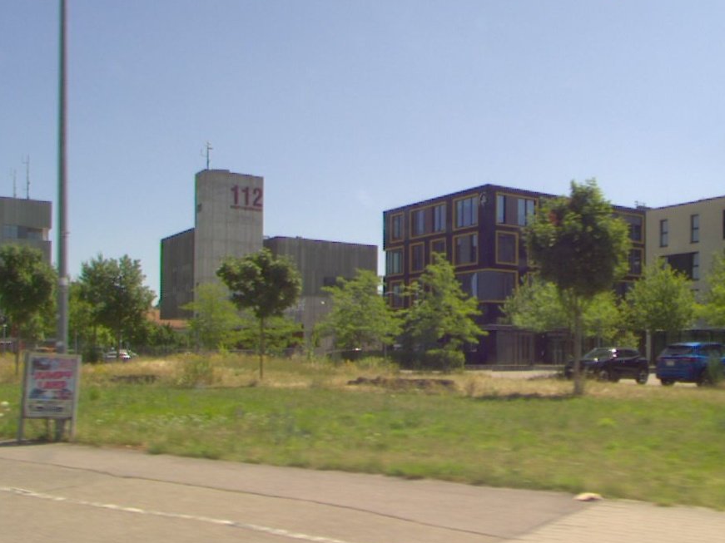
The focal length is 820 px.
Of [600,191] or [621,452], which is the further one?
[600,191]

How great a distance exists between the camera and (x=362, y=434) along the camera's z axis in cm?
1210

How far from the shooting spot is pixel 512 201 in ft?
247

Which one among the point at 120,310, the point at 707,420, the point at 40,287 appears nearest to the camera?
the point at 707,420

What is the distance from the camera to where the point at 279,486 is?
26.3 feet

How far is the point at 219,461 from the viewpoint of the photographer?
9.69 m

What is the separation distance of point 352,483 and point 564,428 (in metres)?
6.56

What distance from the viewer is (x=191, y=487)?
8.04 meters

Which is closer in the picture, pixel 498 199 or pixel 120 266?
pixel 120 266

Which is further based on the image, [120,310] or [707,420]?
[120,310]

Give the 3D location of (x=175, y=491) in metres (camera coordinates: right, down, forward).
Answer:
(-1.75, 2.00, 7.83)

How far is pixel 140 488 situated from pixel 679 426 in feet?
31.9

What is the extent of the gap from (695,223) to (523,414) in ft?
183

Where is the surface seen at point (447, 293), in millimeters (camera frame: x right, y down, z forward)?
(4515, 1109, 42570)

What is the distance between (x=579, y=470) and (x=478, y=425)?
14.8 ft

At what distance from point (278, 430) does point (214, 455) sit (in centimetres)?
166

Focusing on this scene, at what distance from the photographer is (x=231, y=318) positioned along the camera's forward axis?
244ft

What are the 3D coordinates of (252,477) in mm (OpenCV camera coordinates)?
(-1127, 2069, 8549)

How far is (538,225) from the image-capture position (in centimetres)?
2236

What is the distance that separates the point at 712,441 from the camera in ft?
38.3

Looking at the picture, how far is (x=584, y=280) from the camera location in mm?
22182

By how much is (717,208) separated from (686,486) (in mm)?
62485

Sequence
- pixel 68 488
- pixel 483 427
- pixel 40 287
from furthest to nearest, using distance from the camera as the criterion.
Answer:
pixel 40 287
pixel 483 427
pixel 68 488
